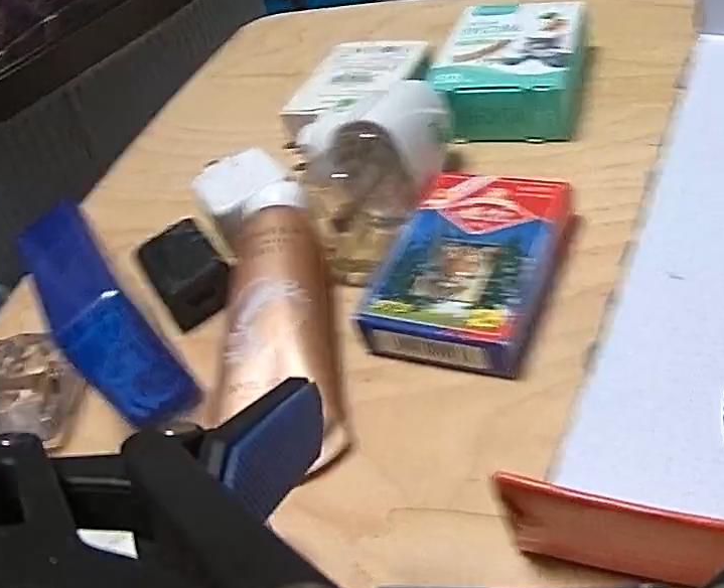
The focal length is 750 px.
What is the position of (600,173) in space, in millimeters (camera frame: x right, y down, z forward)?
(101, -51, 306)

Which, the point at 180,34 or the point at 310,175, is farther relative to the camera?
the point at 180,34

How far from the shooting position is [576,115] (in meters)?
0.342

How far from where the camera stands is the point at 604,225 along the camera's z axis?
0.282m

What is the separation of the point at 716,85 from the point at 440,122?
5.62 inches

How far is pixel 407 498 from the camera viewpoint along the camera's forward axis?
8.70 inches

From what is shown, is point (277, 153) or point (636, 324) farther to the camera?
point (277, 153)

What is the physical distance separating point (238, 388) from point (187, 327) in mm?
78

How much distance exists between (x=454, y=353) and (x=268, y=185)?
0.117 m

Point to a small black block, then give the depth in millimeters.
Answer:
(183, 273), 301 millimeters

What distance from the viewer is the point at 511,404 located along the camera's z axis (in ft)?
0.770

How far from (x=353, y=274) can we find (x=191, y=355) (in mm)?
73

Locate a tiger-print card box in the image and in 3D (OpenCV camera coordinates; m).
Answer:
[466, 273], at (0.036, -0.007, 0.255)

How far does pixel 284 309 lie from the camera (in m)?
0.254

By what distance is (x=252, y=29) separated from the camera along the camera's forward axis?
0.535 metres

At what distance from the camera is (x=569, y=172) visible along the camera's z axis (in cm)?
31.3

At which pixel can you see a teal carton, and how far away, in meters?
[512, 83], 0.326 meters

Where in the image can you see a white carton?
[357, 88]

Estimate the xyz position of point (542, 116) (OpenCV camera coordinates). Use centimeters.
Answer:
(8.1, -8.1, 32.8)

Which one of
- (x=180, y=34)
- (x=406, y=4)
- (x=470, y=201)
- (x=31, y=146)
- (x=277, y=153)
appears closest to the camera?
(x=470, y=201)

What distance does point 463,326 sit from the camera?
23.9cm
